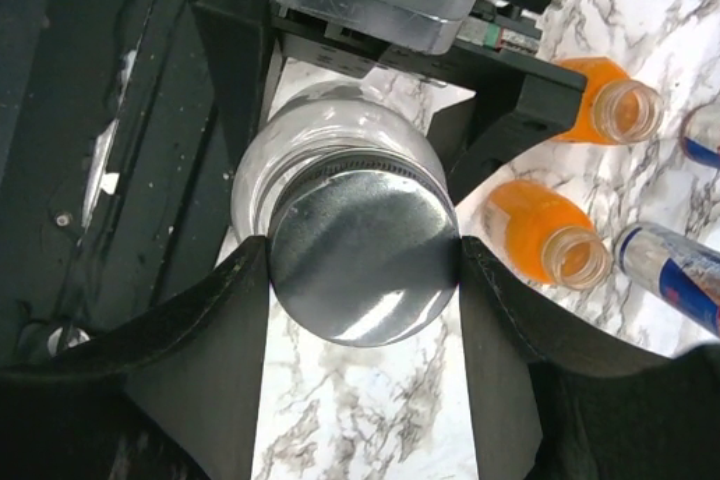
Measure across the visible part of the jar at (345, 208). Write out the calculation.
Real size ~ 7.7 cm
Edge pixels: (279, 111), (425, 327)
Size in pixels = sqrt((425 - 279)**2 + (327 - 111)**2) = 261 px
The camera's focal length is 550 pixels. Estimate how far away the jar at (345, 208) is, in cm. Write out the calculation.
Depth = focal length * real size / size in pixels = 550 * 7.7 / 261 = 16.2 cm
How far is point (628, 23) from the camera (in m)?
0.435
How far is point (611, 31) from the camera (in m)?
0.435
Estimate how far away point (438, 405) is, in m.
0.480
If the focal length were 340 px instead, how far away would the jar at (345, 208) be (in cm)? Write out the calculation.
Depth = focal length * real size / size in pixels = 340 * 7.7 / 261 = 10.0 cm
